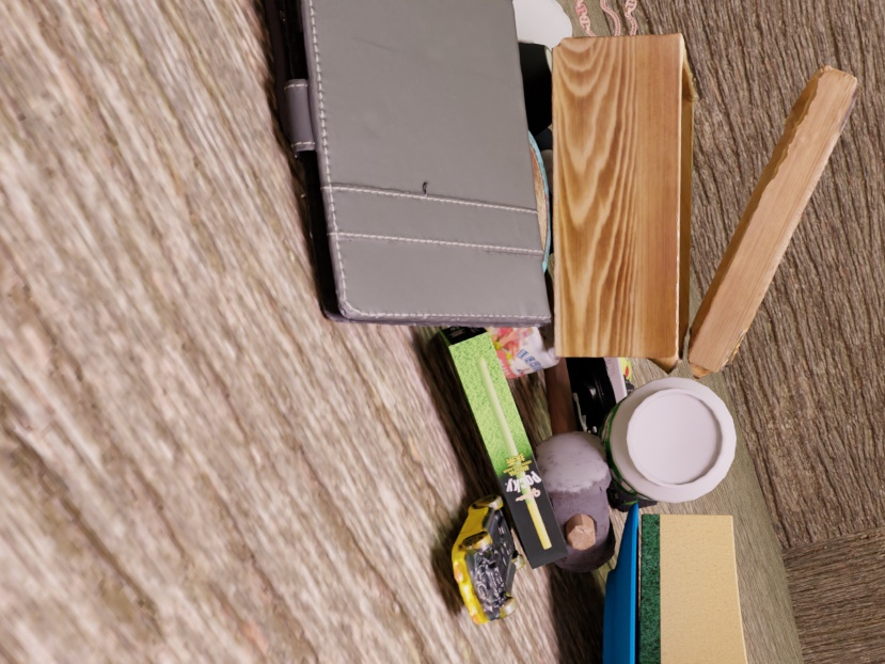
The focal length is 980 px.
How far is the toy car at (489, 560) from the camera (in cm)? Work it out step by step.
Opposite edges: (471, 505), (502, 619)
Actual size ~ 6.9 cm
Size in the image = sqrt((502 - 471)**2 + (619 - 505)**2) = 118 px
Depth = focal length * actual size / size in the image = 980 * 6.9 / 118 = 57.3 cm
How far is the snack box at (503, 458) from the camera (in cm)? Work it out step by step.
Opposite edges: (460, 326), (552, 564)
Actual size ~ 16.2 cm
Size in the image = sqrt((552 - 460)**2 + (564 - 326)**2) = 255 px
Depth = focal length * actual size / size in the image = 980 * 16.2 / 255 = 62.3 cm
